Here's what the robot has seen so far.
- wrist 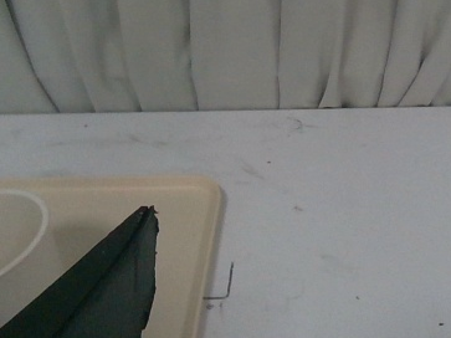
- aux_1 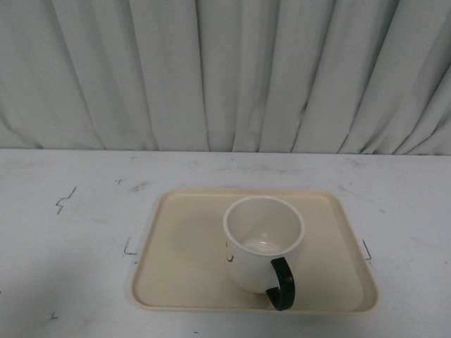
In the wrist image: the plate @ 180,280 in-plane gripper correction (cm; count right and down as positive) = (-10.4, 25.9)
